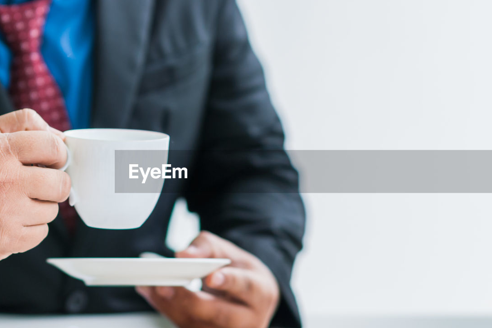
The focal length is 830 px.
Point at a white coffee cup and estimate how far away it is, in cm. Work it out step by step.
Pixel: (102, 176)
Edges: (106, 128), (111, 228)
Span in the image = √((111 − 106)² + (228 − 128)²) = 100 px
Physical span ≈ 7.3 cm
Depth = focal length × physical span ÷ span in the image = 830 × 7.3 ÷ 100 = 60.6 cm
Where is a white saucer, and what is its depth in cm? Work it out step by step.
Pixel: (137, 270)
Edges: (46, 261), (230, 263)
Span in the image = √((230 − 46)² + (263 − 261)²) = 184 px
Physical span ≈ 14.8 cm
Depth = focal length × physical span ÷ span in the image = 830 × 14.8 ÷ 184 = 66.8 cm
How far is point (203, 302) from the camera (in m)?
0.754
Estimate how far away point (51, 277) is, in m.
0.851
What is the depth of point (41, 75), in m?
0.809
